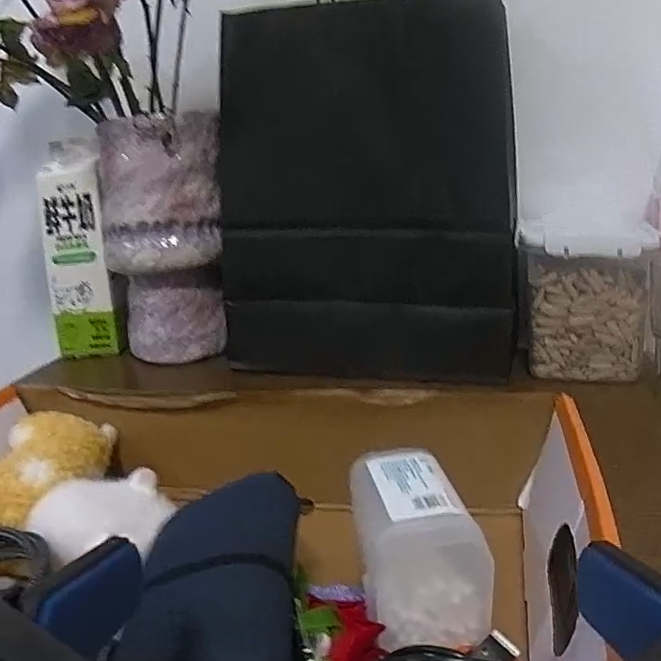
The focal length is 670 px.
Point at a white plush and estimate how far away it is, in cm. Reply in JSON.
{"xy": [77, 514], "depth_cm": 29.3}
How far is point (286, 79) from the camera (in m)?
0.53
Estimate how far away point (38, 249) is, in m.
0.78
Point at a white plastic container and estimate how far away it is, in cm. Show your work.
Position in the image: (428, 559)
Edge pixels: (363, 558), (485, 540)
Span in pixels = √((485 − 363)² + (558 − 540)²) = 123 px
Real span ≈ 4.5 cm
Depth = focal length × real span / span in pixels = 670 × 4.5 / 123 = 24.5 cm
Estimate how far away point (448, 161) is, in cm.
50.5
